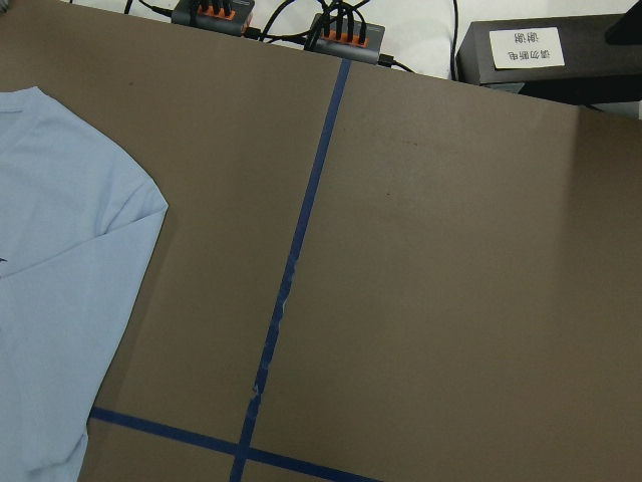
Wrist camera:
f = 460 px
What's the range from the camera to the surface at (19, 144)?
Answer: The surface at (19, 144) has a depth from the camera of 48 centimetres.
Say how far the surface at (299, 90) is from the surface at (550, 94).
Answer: The surface at (299, 90) and the surface at (550, 94) sit about 30 centimetres from each other.
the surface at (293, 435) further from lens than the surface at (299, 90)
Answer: Nope.
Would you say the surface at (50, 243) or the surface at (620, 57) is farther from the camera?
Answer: As for the surface at (50, 243) and the surface at (620, 57), the farther away is the surface at (620, 57).
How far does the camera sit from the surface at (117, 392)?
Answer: The picture puts the surface at (117, 392) at a depth of 43 centimetres.
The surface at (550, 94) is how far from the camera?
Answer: The surface at (550, 94) appears at a camera distance of 55 centimetres.
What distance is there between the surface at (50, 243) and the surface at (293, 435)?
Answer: The surface at (50, 243) and the surface at (293, 435) are 30 centimetres apart.
